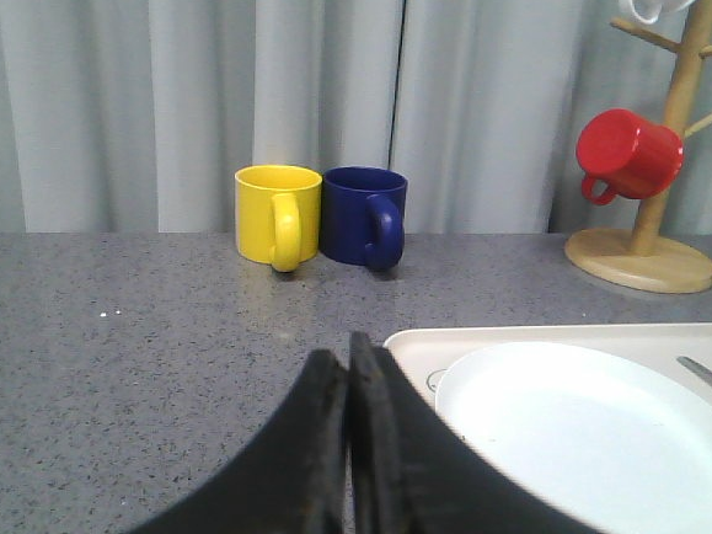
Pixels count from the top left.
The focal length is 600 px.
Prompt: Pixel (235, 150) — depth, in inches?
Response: 26

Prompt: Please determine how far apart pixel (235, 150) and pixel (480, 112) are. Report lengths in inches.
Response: 11

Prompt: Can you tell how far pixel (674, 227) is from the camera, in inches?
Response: 30

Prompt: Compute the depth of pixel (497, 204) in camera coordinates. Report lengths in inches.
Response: 28

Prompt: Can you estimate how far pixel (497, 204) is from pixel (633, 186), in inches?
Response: 7

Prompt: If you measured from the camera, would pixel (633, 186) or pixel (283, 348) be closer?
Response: pixel (283, 348)

